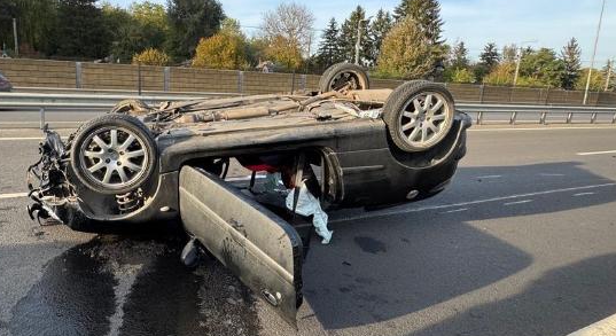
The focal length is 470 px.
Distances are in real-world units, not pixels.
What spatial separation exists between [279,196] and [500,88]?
1323 inches

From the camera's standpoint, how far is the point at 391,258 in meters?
4.13

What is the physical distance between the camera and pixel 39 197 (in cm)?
365

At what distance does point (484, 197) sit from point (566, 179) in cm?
254

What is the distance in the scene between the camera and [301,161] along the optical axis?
157 inches

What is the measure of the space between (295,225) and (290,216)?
25 cm

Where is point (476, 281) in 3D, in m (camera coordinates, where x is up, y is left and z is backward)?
(-0.90, -1.30, -3.82)

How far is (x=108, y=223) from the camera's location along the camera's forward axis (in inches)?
134

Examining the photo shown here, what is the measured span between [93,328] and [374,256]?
2.39 m

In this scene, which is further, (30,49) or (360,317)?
(30,49)

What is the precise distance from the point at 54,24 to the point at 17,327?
64.5m

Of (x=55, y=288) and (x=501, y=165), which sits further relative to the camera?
(x=501, y=165)

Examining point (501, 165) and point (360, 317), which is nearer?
point (360, 317)

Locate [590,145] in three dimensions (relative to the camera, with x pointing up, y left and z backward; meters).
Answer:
(0.55, -7.34, -13.45)

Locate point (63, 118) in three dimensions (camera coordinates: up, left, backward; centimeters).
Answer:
(136, 670, -1248)

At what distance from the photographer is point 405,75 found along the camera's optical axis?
1659 inches

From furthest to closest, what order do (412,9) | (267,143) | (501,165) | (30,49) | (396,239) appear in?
(412,9)
(30,49)
(501,165)
(396,239)
(267,143)

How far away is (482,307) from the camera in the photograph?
3376mm

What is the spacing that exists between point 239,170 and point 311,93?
1.81 m

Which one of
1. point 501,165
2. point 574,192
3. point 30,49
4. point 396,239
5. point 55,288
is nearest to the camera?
point 55,288

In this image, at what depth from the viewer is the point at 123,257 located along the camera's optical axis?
3592 millimetres

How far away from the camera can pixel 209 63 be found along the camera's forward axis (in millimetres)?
39419

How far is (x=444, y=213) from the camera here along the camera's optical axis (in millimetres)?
5611
